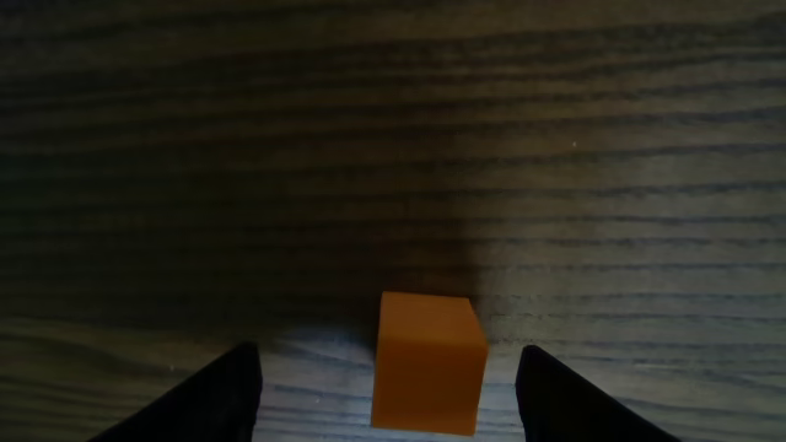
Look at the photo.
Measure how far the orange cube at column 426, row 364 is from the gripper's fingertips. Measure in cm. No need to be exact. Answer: It's 1 centimetre.
